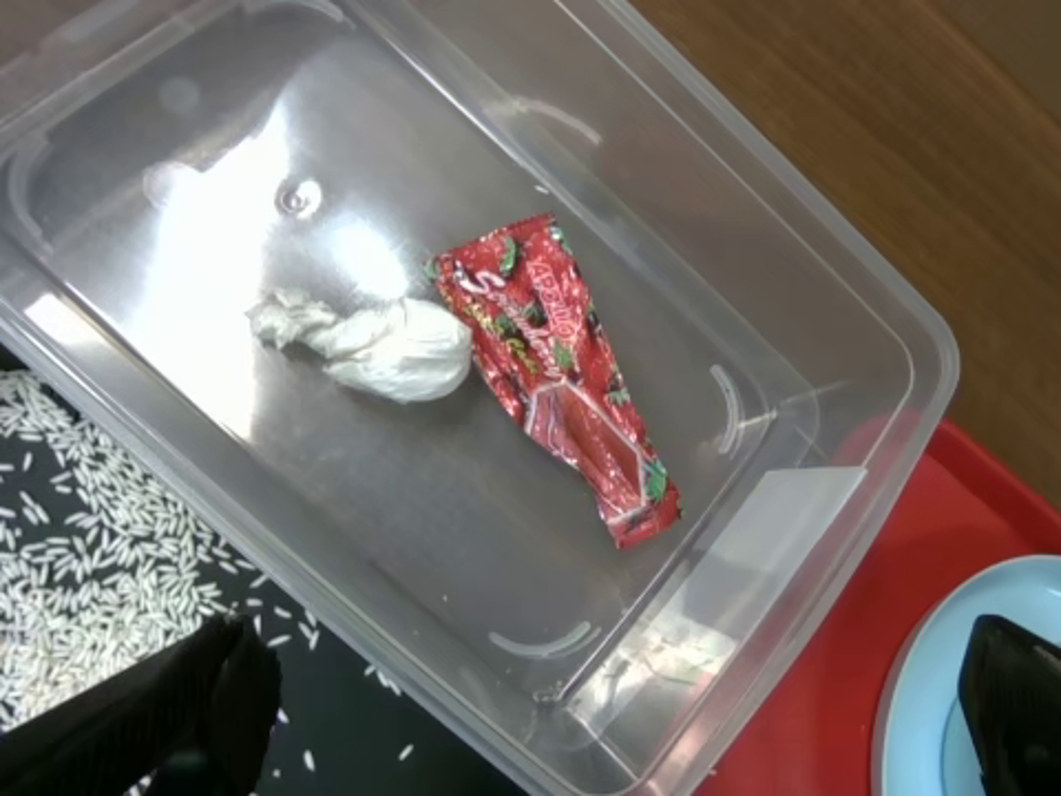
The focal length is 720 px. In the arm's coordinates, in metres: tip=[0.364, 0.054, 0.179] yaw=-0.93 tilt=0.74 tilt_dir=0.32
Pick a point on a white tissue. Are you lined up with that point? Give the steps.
White tissue: at (394, 350)
Spot straight below the gripper: (480, 599)
Offset right in the image ≈ -0.037 m
Offset up in the image ≈ 0.083 m
Image right, in the arm's axes = (cos(yaw), sin(yaw)) = (cos(-0.93), sin(-0.93)) = (0.598, -0.802)
Image up, in the arm's axes = (-sin(yaw), cos(yaw)) = (0.802, 0.598)
Move = offset right × image right + offset up × image up = -0.037 × (0.598, -0.802) + 0.083 × (0.802, 0.598) = (0.044, 0.079) m
Goal = tip + move = (0.364, 0.054) + (0.044, 0.079) = (0.408, 0.133) m
Length of the move = √(0.044² + 0.079²) = 0.090 m
Lined up (within 0.02 m)? 0.090 ≥ 0.02, so no
